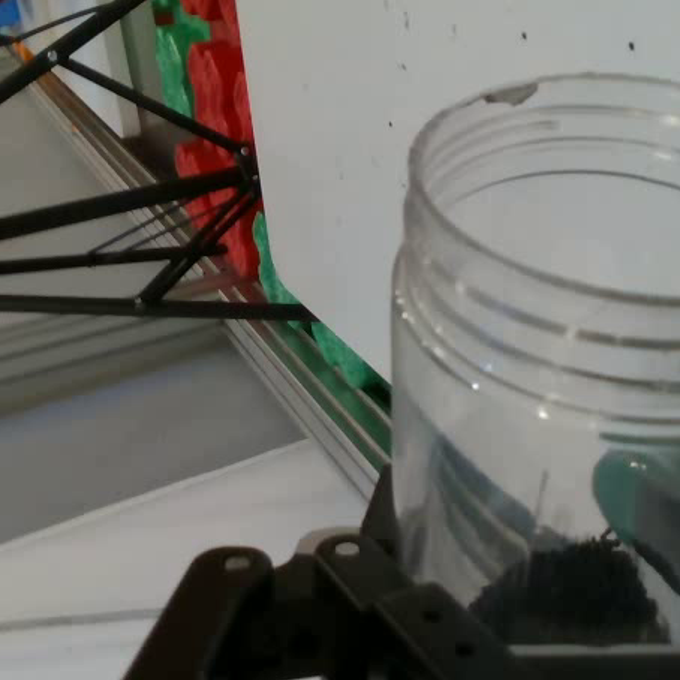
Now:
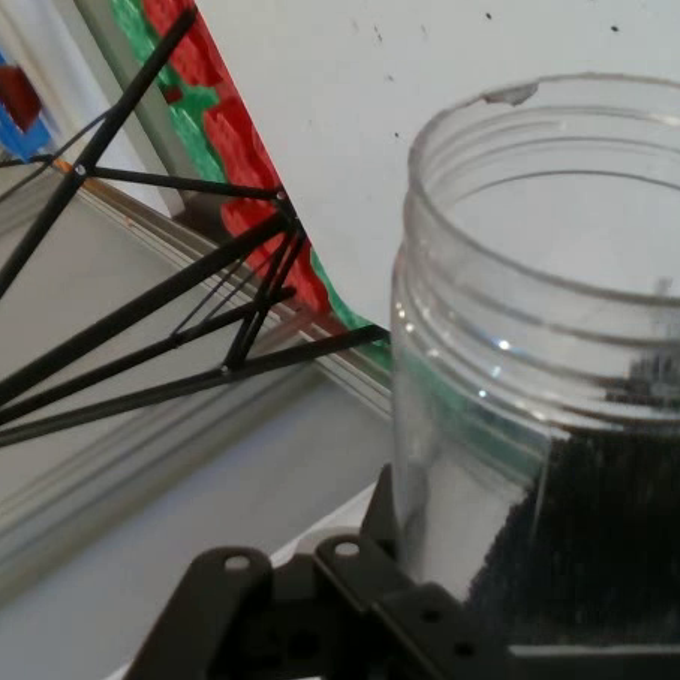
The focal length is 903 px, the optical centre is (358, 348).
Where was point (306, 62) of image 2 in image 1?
[322, 26]
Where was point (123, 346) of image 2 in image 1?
[32, 250]
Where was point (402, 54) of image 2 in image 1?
[423, 49]
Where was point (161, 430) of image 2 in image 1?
[48, 344]
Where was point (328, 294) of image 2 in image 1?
[260, 263]
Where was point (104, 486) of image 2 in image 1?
out of view
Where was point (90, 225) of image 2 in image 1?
[31, 120]
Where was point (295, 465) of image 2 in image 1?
[175, 418]
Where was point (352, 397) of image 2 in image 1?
[251, 370]
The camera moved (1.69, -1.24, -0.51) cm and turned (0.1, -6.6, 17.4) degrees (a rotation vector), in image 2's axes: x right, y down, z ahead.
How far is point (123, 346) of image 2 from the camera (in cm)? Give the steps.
Match in image 1: (32, 250)
Lens distortion: small
With the camera's turn undone = (32, 250) rotated by (-0.1, 6.6, -17.4) degrees = (130, 338)
Shift in y = 338 - 346 = -8 px, too small to triangulate
Depth ≈ 147.0 cm
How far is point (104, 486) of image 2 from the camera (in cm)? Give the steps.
Match in image 1: out of view, so can't triangulate
Depth ≈ 104.5 cm
